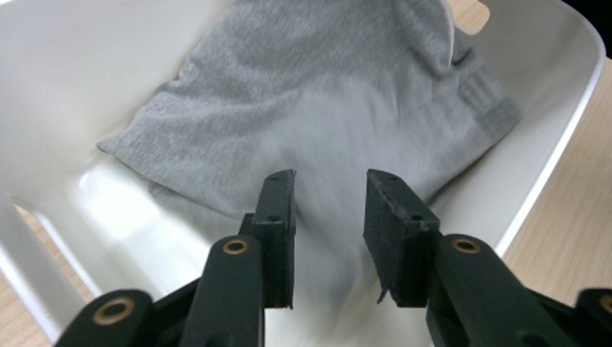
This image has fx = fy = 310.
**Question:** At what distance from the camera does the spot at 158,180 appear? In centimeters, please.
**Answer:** 18.2 cm.

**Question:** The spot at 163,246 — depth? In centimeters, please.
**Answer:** 17.9 cm.

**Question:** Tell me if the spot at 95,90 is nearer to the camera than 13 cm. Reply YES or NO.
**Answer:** NO.

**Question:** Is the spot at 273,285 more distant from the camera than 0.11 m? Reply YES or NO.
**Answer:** NO.

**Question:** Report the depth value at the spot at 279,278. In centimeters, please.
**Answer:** 7.7 cm.

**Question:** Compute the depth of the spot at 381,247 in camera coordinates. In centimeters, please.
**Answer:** 9.1 cm.

